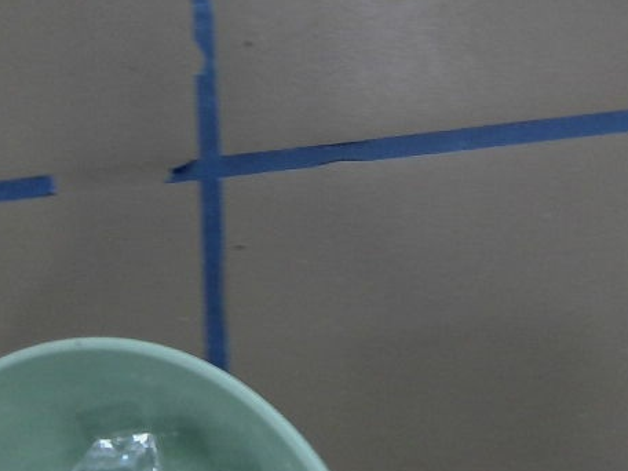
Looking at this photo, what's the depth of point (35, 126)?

30.0 cm

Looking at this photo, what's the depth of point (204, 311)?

27.5 cm

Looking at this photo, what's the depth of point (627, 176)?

27.2 cm

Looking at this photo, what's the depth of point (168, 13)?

30.7 cm

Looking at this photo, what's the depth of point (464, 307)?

26.6 cm

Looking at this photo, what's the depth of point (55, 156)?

29.6 cm

